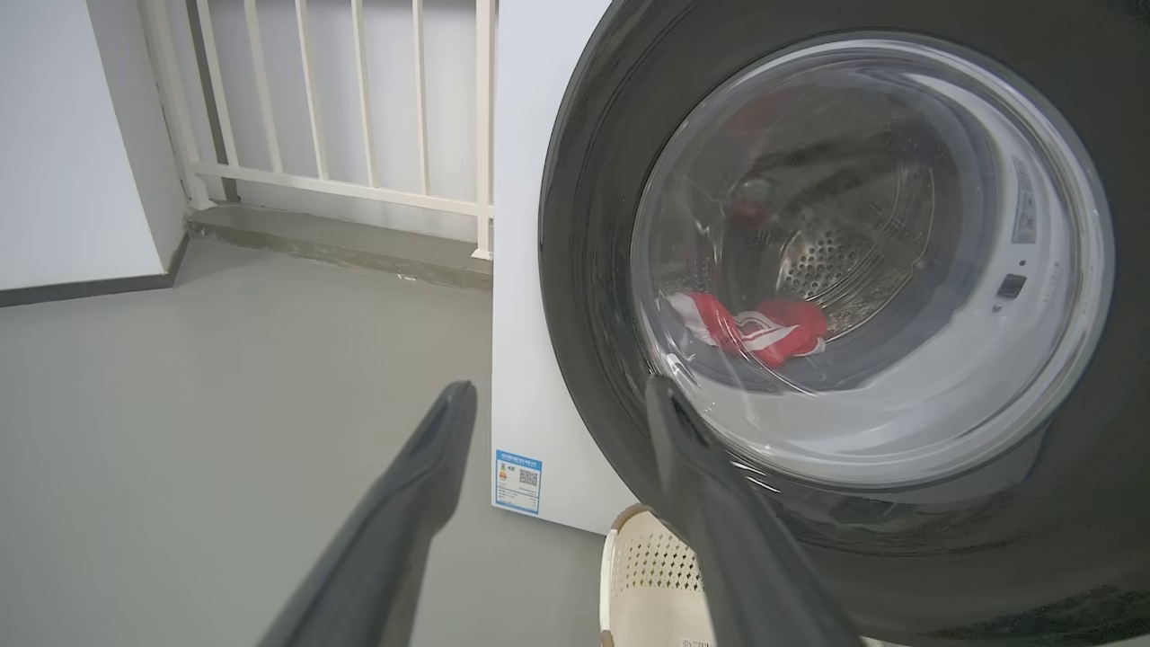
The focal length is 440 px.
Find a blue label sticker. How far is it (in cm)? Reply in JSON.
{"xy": [517, 468], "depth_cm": 52.9}
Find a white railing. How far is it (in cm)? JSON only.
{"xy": [198, 169], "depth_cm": 117.8}
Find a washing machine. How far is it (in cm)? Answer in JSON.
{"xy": [824, 194], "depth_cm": 38.1}
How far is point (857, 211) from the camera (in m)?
0.380
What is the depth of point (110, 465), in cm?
54.5
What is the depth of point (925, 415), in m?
0.411
